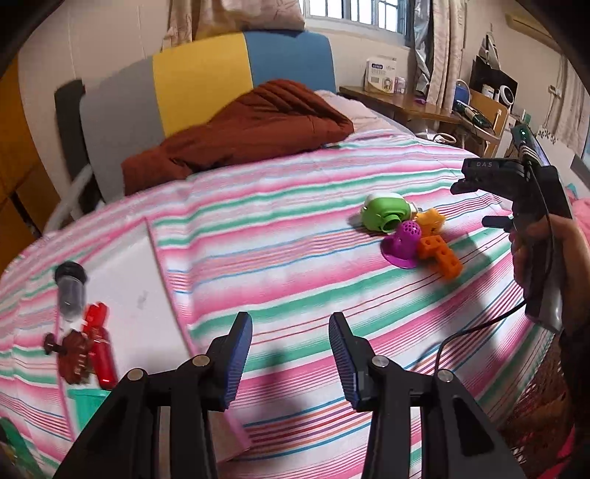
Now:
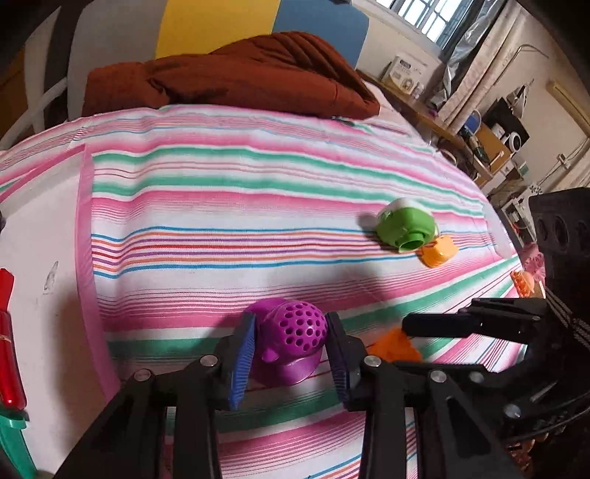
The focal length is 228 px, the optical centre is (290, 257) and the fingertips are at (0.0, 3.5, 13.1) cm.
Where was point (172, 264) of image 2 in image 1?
[225, 276]
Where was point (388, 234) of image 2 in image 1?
[370, 223]
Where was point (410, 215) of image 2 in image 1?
[380, 203]
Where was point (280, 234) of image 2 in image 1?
[290, 244]
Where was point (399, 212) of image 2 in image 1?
[370, 204]
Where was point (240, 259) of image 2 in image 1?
[267, 264]
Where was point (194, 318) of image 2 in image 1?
[244, 302]
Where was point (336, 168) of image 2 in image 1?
[329, 187]
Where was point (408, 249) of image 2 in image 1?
[390, 229]
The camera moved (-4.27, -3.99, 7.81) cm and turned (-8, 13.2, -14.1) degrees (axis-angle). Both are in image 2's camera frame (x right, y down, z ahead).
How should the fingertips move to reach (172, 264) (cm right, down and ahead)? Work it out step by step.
Same point in image 1: (225, 276)
Lens distortion: large, but it has little effect on this depth
With the camera's turn undone = (225, 276) rotated by (8, -13.2, 14.1) degrees = (164, 220)
Parallax in y = 220 − 264 = -44 px
Pixels from centre = 220 − 257 = -37 px
Depth = (focal length × move down − pixels from centre × move ahead) / parallax = (228 × (-3.99) − (-37) × 7.81) / (-44) = (-909.72 − (-288.97)) / (-44) = -620.75 / (-44) = 14.1 cm
Right of the camera ≈ -8.1 cm
Down from the camera ≈ 0.5 cm
Offset = (right, down, depth) − fingertips = (-8.1, 0.5, 14.1) − (0.0, 3.5, 13.1) = (-8.1, -3.0, 1.0) cm
Between the fingers? no
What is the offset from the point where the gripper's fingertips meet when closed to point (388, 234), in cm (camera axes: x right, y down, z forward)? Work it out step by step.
Same point in image 1: (370, 223)
Lens distortion: small
With the camera's turn undone = (370, 223) rotated by (8, -13.2, 14.1) degrees = (326, 206)
Parallax in x = 326 − 388 = -62 px
Pixels from centre = 326 − 290 = 36 px
Depth = (focal length × move right − pixels from centre × move ahead) / parallax = (228 × (-4.27) − 36 × 7.81) / (-62) = (-973.56 − 281.16) / (-62) = -1254.72 / (-62) = 20.2 cm
Right of the camera ≈ 9.4 cm
Down from the camera ≈ -2.2 cm
Offset = (right, down, depth) − fingertips = (9.4, -2.2, 20.2) − (0.0, 3.5, 13.1) = (9.4, -5.7, 7.1) cm
Between the fingers? no
